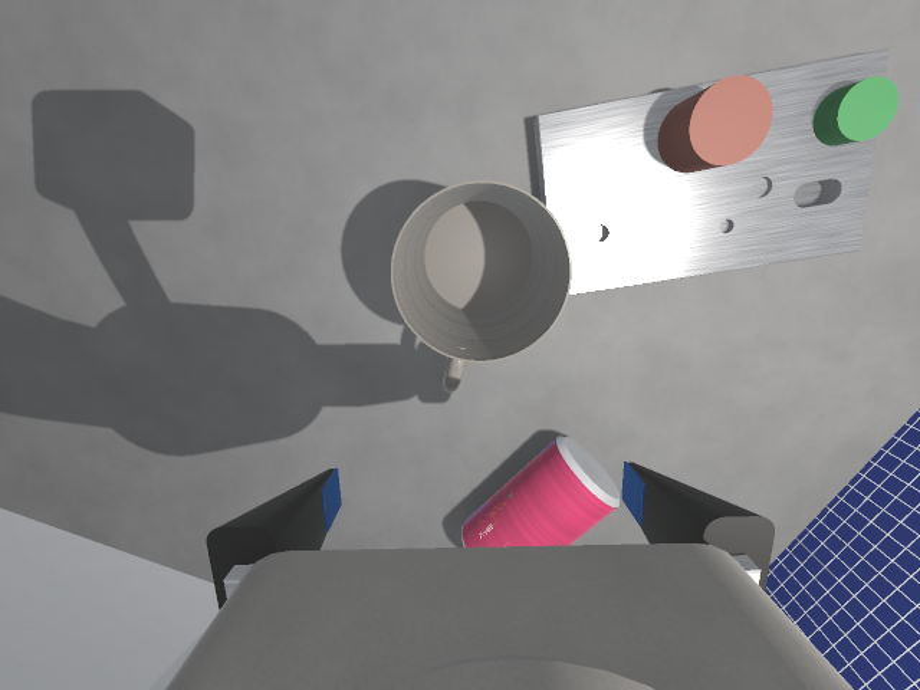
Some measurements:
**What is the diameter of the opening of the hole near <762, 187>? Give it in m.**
roughly 0.013 m

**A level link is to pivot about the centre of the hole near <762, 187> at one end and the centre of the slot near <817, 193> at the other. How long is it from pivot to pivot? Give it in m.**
roughly 0.036 m

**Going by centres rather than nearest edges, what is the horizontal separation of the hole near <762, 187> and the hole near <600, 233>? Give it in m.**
roughly 0.105 m

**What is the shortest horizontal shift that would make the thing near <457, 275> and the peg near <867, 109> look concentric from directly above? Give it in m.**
roughly 0.238 m

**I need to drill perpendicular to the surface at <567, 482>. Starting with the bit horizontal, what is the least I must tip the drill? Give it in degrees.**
roughly 49 deg

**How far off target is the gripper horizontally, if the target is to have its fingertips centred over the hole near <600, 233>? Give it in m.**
roughly 0.120 m

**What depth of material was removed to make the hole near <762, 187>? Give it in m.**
roughly 0.004 m

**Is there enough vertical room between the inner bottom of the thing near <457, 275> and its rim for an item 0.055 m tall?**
yes

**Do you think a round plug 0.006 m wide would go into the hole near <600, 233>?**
yes

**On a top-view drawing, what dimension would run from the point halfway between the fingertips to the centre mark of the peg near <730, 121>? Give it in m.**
roughly 0.198 m

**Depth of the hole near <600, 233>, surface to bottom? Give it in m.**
roughly 0.009 m

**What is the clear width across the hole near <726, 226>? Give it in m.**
roughly 0.009 m

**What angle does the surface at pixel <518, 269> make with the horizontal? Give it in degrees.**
roughly 0 deg

